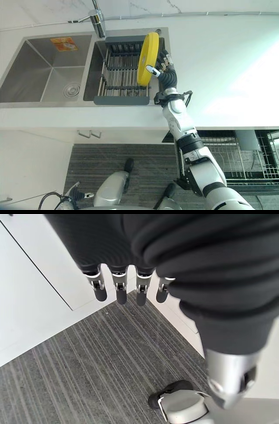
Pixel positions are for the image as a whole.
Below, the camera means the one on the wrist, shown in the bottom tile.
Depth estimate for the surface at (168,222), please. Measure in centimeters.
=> 4.6 cm
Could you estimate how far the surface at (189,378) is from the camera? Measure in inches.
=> 23.1 in
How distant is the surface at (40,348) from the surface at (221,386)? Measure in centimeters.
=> 79.0 cm
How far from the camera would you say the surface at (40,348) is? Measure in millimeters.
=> 655 mm
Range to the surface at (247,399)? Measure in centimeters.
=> 20.7 cm
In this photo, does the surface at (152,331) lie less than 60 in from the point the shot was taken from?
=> Yes
